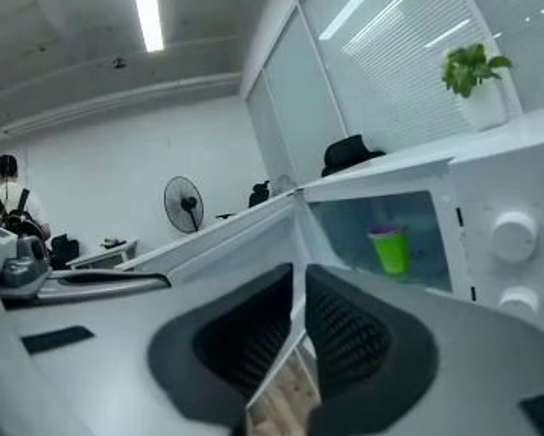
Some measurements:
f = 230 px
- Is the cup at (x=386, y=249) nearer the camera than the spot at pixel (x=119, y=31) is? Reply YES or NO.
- YES
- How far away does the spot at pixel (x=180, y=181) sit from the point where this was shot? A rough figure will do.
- 336 cm
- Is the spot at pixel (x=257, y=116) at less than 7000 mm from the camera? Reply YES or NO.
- YES
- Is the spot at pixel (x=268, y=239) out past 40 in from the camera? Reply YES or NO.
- NO
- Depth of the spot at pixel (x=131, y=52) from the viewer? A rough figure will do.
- 223 cm
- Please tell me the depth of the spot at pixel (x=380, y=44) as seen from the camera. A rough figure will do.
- 92 cm
